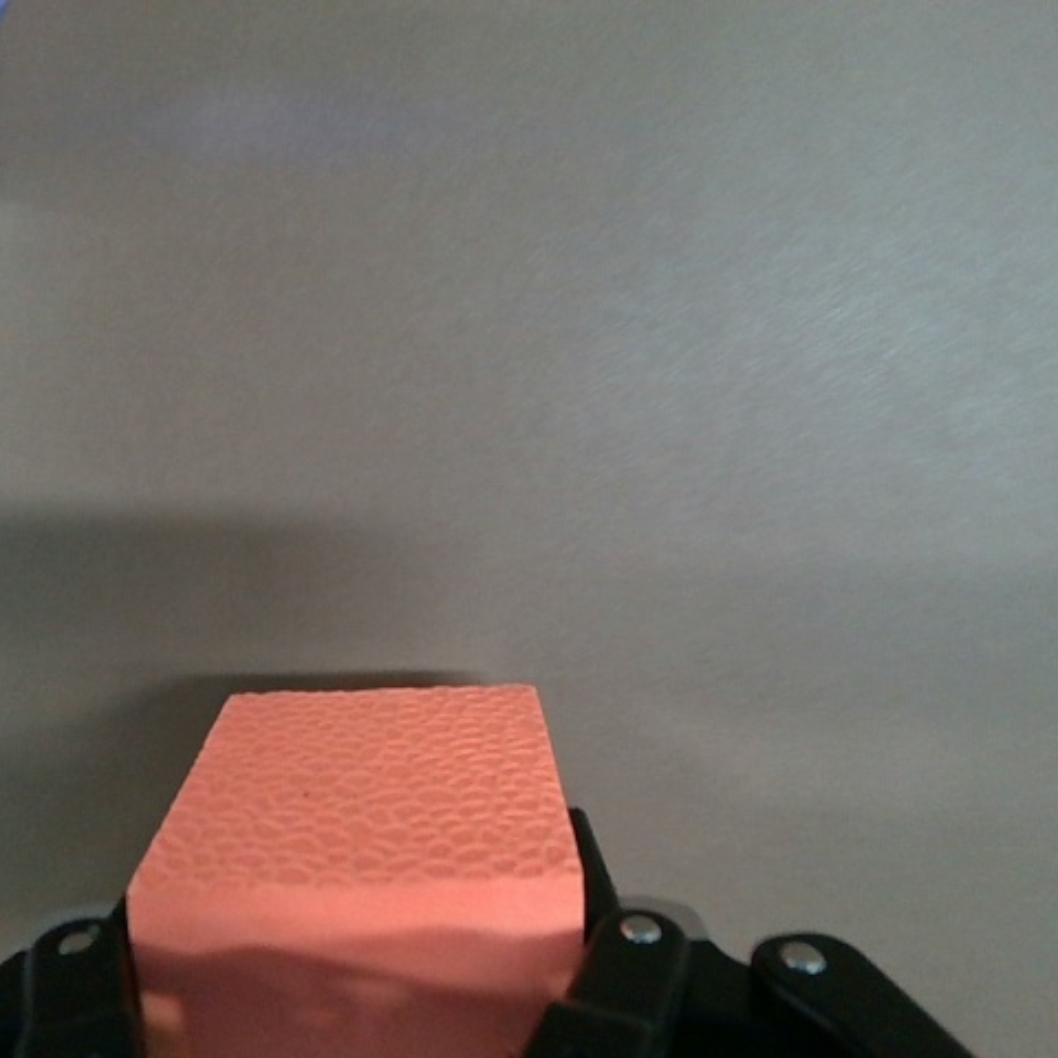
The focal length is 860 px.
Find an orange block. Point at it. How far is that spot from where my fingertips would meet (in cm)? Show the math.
Where the fingertips would meet: at (383, 843), depth ≈ 16.4 cm
Orange block: at (358, 880), depth ≈ 11.4 cm
Forward = object depth - fingertip depth = 11.4 - 16.4 = -5.0 cm
Right of the fingertips ≈ 0.0 cm
Down from the fingertips ≈ -1.3 cm
Straight-line distance = sqrt(forward^2 + right^2 + down^2) = sqrt((-5.0)^2 + 0.0^2 + (-1.3)^2) = 5.2 cm
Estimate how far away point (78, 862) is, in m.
0.20
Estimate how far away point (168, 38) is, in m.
0.18
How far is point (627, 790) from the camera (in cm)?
19.3
